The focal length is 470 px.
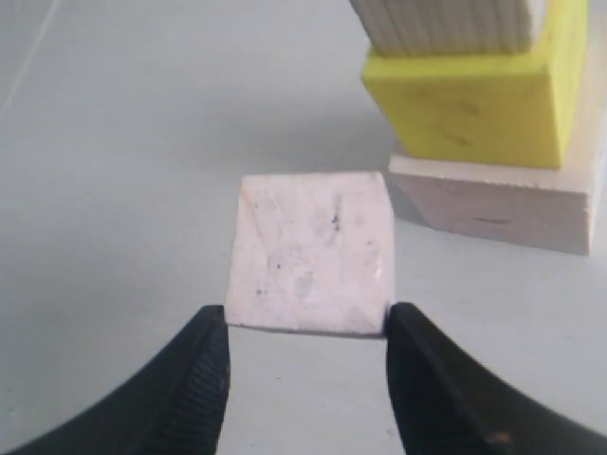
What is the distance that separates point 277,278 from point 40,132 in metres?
0.547

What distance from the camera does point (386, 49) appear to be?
0.151m

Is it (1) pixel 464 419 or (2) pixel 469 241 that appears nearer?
(1) pixel 464 419

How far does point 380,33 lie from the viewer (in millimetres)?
144

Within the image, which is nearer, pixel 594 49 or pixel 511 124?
pixel 511 124

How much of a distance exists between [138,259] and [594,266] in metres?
0.327

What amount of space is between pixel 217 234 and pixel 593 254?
9.68 inches

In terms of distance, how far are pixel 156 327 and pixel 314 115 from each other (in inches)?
7.98

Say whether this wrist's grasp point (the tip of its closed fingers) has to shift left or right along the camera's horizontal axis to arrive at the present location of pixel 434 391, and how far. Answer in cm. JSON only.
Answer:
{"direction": "right", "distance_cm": 2.2}

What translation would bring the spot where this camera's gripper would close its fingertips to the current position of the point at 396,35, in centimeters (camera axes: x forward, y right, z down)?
(2.3, 2.7, -8.6)

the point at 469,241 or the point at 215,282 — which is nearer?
the point at 469,241

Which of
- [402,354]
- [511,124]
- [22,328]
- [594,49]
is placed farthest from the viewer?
[22,328]

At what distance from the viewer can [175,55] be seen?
0.471 metres

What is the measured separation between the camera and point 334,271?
11.0 cm

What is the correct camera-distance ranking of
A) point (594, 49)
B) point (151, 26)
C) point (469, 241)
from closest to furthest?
point (594, 49) → point (469, 241) → point (151, 26)

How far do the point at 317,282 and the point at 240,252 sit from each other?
0.022 metres

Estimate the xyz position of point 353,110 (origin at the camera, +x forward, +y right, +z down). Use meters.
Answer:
(0.337, 0.037, -0.071)

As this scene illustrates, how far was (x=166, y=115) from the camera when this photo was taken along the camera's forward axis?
0.447 meters

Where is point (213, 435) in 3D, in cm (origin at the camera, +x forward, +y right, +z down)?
(10.3, -1.9, 5.0)

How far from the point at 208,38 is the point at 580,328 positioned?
1.276ft

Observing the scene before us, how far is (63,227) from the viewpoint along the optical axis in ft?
1.532

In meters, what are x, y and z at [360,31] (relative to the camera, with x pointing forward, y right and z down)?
(0.358, 0.045, -0.135)

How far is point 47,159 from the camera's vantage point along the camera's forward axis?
52.6 centimetres

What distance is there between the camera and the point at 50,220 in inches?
19.01

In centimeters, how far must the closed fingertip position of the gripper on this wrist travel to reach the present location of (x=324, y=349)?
17.4

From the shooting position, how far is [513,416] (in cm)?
7.0

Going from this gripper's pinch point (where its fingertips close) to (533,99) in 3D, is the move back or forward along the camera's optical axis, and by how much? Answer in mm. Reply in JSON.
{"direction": "forward", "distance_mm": 21}
